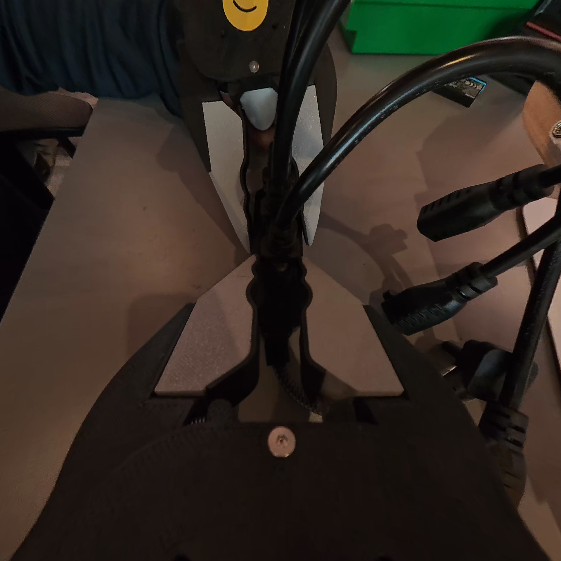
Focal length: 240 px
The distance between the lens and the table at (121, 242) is 20 centimeters.
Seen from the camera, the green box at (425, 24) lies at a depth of 31 centimeters.
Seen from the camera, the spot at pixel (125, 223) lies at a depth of 20 centimeters.
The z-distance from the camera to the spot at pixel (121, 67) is 24 centimeters.
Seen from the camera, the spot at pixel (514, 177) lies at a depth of 12 centimeters.
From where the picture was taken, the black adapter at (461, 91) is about 29 centimeters away.
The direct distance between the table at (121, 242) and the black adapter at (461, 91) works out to 42 centimeters.
